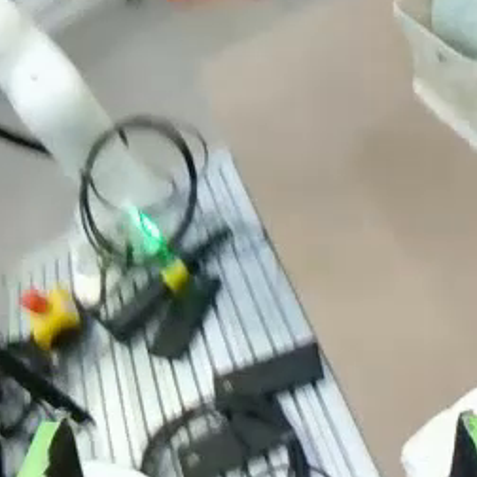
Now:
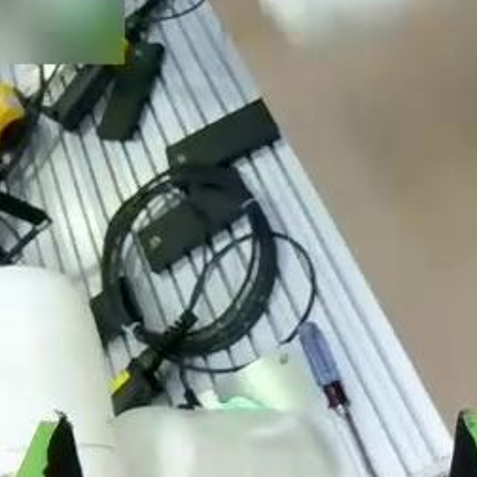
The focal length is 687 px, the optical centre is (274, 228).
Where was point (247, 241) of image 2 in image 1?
[282, 470]
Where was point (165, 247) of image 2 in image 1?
[202, 465]
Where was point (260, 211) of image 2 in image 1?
[298, 443]
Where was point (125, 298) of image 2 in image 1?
out of view
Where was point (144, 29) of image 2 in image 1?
[204, 260]
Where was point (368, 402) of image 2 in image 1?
out of view
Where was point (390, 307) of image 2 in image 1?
out of view
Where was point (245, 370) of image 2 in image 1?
out of view
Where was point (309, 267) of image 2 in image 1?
out of view
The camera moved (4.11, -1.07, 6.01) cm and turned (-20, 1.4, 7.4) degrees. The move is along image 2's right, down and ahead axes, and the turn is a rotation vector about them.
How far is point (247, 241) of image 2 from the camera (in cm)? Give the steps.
Match in image 1: (282, 470)
Lens distortion: too large to triangulate
Estimated depth ≈ 77.8 cm
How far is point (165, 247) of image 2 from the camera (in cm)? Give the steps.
Match in image 1: (202, 465)
Lens distortion: too large to triangulate
Estimated depth ≈ 81.1 cm
